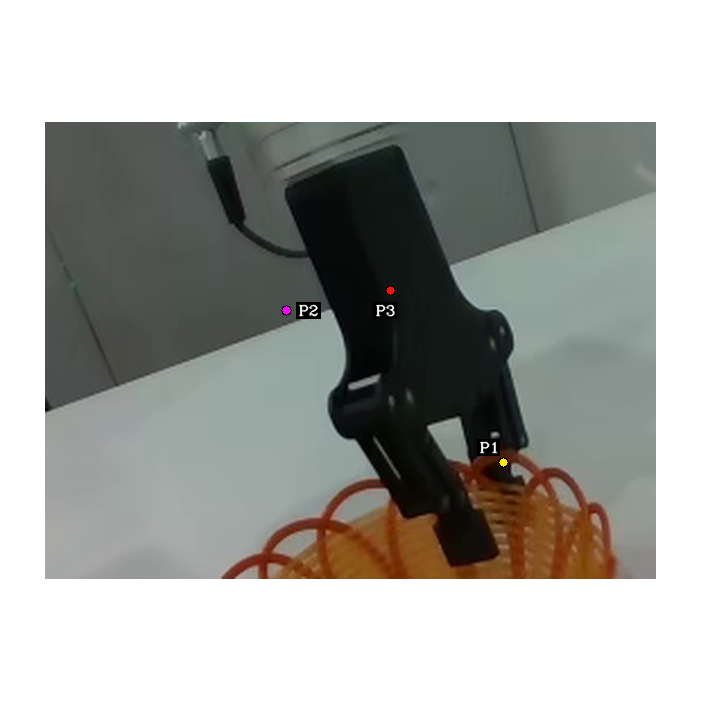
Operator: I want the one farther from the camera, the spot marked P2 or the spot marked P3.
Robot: the spot marked P2
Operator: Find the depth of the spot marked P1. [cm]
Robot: 49.1cm
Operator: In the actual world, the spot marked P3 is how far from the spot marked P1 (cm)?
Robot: 9.3cm
